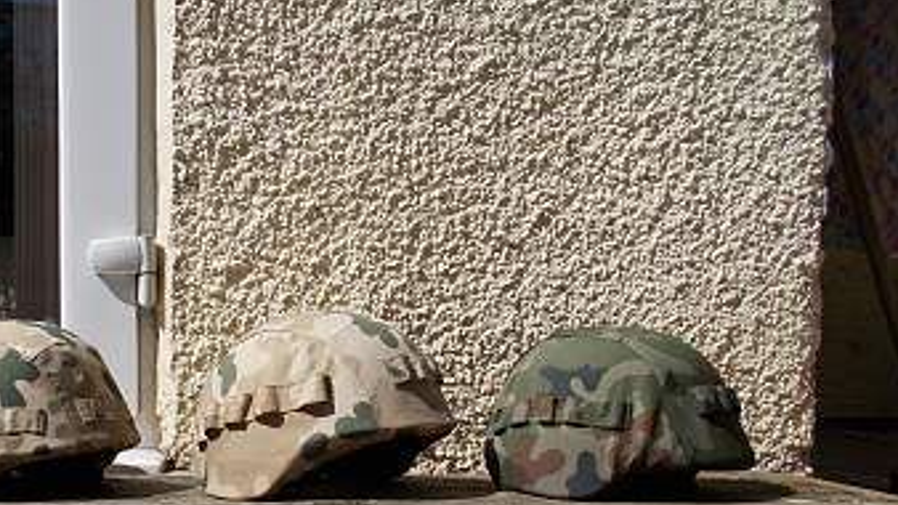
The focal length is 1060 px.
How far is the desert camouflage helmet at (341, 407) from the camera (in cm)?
146.9
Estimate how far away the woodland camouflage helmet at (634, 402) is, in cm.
148.3
